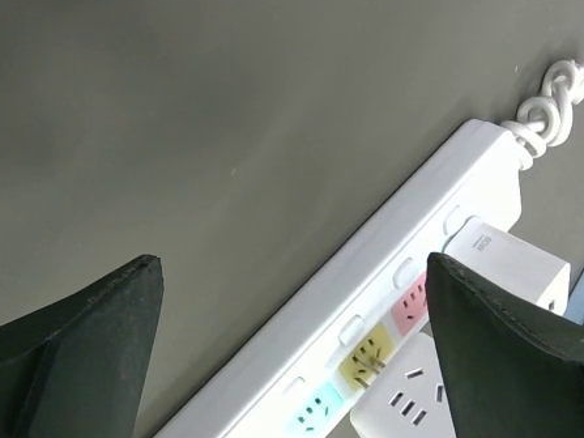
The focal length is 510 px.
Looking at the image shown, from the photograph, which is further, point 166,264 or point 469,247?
point 469,247

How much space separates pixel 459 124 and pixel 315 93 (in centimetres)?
11.9

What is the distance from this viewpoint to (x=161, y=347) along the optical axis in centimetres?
22.5

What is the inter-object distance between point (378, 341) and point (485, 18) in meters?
0.186

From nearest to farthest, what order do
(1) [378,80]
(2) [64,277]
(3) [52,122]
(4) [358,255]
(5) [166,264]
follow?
(3) [52,122] < (2) [64,277] < (5) [166,264] < (1) [378,80] < (4) [358,255]

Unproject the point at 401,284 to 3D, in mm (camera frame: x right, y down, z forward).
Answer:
(58, 35, 273)

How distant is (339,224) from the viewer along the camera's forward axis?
0.268 meters

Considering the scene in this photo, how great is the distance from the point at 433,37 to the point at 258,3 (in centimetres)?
10.9

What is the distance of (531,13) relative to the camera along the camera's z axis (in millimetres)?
300

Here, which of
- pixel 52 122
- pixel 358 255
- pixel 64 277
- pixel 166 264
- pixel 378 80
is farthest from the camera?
pixel 358 255

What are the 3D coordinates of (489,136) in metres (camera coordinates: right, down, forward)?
(0.110, -0.046, 0.284)

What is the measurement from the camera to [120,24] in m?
0.158

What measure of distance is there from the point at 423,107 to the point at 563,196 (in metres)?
0.250

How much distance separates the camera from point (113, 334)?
11.0 cm

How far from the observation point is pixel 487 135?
28.4 cm

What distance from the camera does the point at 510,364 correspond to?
8.9cm

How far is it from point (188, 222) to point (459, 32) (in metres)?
0.174

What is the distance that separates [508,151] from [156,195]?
0.203m

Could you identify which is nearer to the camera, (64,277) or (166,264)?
(64,277)

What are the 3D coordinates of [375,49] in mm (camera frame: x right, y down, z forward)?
(38, -78, 231)

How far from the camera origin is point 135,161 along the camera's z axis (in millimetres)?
181

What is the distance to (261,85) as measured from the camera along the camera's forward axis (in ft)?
0.659

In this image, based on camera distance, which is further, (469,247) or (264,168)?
(469,247)
